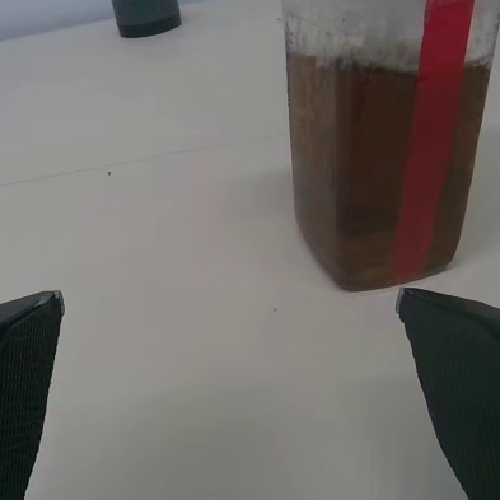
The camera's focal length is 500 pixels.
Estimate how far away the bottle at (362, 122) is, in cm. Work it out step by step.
Real size ≈ 6.0 cm
Edges: (289, 122), (481, 122)
Size in the image = 481 - 289 = 192 px
Distance from the camera = focal length * real size / size in the image = 500 * 6.0 / 192 = 15.6 cm
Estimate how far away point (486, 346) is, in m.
0.074
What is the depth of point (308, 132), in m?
0.166
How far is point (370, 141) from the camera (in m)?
0.146
